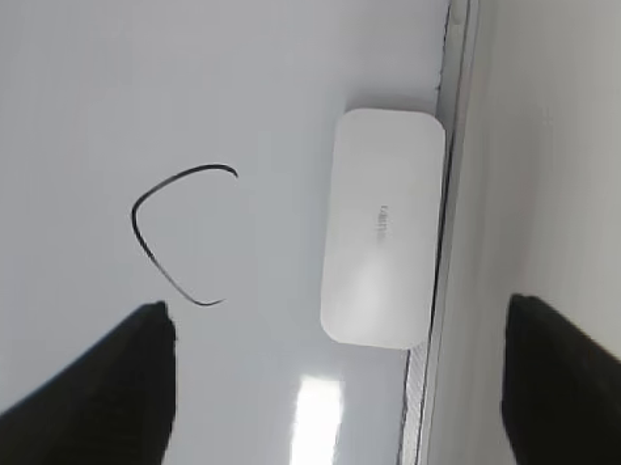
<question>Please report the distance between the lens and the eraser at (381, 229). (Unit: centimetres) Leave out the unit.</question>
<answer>37.8</answer>
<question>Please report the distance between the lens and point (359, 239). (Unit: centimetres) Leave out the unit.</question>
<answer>38.0</answer>
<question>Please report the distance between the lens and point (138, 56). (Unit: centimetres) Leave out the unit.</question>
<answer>40.0</answer>
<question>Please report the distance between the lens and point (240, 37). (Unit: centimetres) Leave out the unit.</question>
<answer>39.1</answer>
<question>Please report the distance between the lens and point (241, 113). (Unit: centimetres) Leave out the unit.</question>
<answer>39.1</answer>
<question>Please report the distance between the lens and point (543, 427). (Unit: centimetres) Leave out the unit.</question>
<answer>10.2</answer>
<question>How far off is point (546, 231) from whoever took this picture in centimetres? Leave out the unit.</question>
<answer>36.6</answer>
